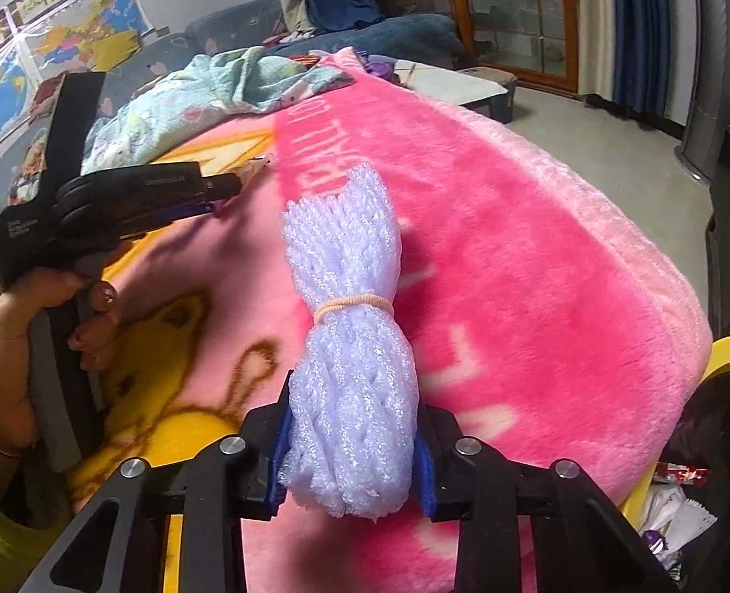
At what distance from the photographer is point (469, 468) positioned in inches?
2.78

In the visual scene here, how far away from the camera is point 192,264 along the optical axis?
0.675 ft

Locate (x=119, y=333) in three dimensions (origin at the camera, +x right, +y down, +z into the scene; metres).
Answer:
(-0.163, 0.024, 0.180)

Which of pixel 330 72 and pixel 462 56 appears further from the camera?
pixel 462 56

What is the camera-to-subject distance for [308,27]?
69.17 inches

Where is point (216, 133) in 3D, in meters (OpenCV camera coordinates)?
(-0.200, -0.224, 0.391)

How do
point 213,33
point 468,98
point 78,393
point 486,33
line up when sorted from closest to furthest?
1. point 78,393
2. point 468,98
3. point 486,33
4. point 213,33

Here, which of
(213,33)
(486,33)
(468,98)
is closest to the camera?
(468,98)

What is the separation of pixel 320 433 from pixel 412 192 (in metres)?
0.162

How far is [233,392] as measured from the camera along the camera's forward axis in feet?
0.451

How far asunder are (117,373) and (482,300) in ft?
0.671

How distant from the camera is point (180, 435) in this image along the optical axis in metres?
0.127

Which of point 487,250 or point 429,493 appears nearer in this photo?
point 429,493

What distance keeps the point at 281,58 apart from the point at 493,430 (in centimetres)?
50.5

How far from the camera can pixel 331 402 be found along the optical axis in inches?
3.55

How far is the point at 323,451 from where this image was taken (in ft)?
0.266

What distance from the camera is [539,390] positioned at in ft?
0.361

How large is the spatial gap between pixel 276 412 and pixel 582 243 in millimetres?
160

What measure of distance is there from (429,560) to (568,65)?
7.506ft

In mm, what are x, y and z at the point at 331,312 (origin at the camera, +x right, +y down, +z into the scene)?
(-11, 5, 114)

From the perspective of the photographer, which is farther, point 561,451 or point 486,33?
point 486,33

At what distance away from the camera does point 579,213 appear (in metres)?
0.160

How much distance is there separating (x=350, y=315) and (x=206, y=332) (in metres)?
0.096
